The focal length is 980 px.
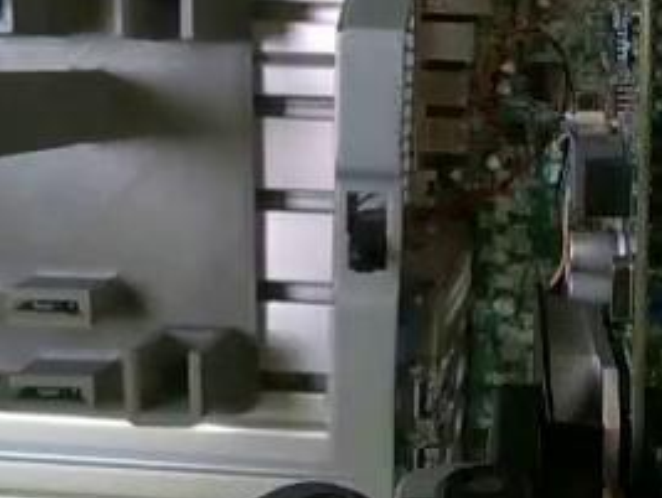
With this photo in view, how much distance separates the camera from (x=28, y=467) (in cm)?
47.0

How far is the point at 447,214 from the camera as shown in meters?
0.376

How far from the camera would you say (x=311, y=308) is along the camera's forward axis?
1.406 feet

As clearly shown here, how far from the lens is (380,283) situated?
0.243 metres

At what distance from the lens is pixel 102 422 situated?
46.0 cm

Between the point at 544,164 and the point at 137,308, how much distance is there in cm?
18.5

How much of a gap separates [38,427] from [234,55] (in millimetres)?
187

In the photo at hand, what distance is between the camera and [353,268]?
0.801ft

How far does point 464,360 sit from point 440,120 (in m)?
0.094

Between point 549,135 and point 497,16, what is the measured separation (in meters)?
0.051

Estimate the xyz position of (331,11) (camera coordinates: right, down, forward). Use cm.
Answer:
(0.0, -9.9, 40.5)

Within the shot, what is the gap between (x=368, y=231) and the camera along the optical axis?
24.2cm

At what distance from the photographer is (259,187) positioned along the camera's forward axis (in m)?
0.425

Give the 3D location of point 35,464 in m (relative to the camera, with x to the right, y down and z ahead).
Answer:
(-0.127, 0.094, 0.469)

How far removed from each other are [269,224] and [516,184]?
0.110 metres

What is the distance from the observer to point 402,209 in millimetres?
241

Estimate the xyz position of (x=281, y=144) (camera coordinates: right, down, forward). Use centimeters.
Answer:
(-2.0, -4.4, 42.0)

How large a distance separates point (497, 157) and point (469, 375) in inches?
3.56
